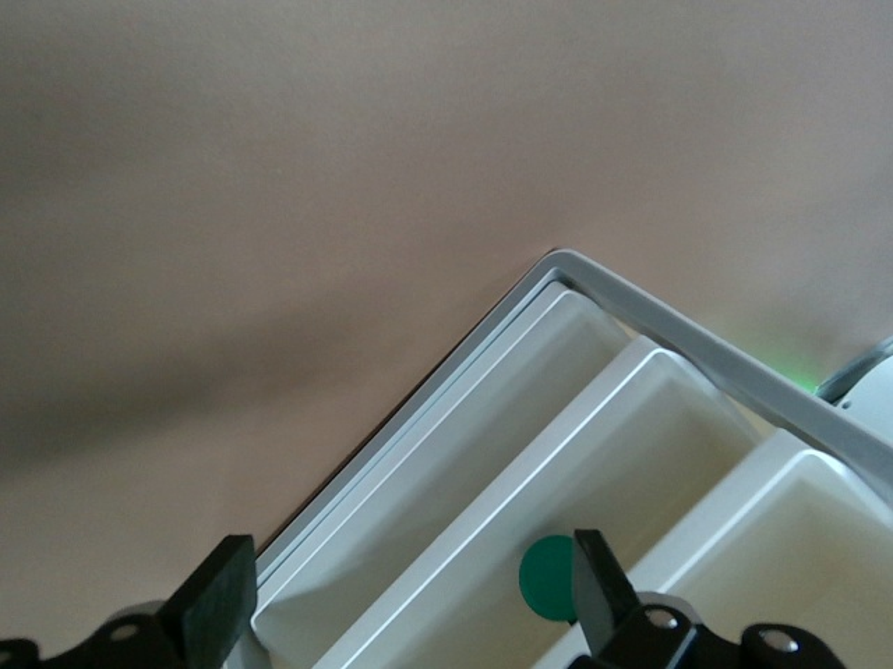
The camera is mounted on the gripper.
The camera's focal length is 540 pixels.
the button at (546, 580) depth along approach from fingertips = 0.089 m
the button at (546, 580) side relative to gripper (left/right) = Right
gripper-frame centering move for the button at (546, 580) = Right by 0.056 m and down by 0.061 m
